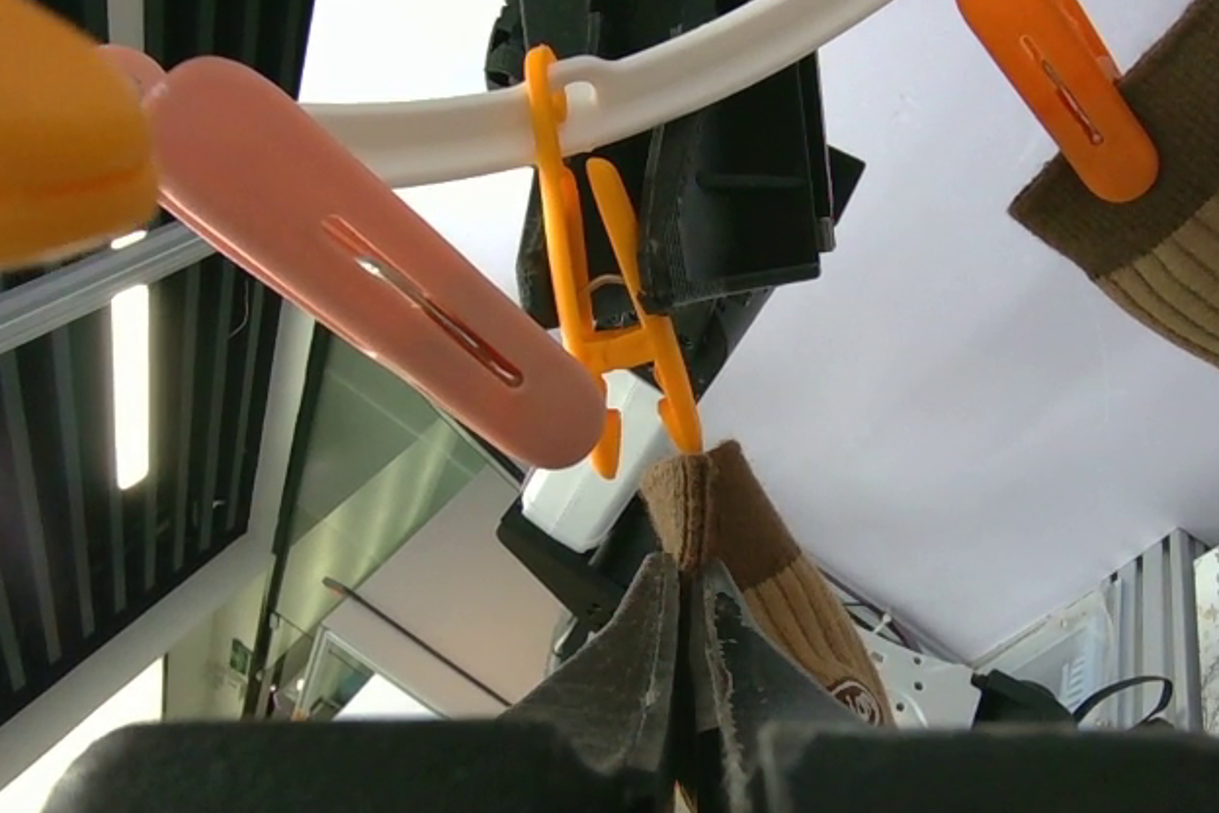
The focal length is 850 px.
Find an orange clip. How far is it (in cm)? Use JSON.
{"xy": [1046, 26], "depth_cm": 17.4}
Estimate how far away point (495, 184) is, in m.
0.806
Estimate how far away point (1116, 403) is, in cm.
69.3
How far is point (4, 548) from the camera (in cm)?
295.9
